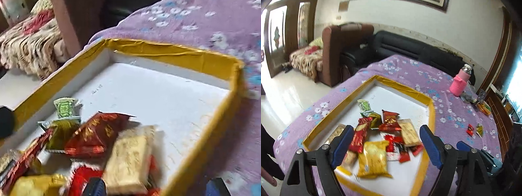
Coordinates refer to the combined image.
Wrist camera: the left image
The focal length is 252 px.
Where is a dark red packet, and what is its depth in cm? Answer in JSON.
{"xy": [96, 137], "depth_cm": 22.8}
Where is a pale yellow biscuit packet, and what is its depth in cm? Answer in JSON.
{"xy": [129, 159], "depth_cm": 21.2}
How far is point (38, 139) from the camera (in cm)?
24.1
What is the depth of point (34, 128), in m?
0.311
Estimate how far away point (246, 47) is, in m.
0.319
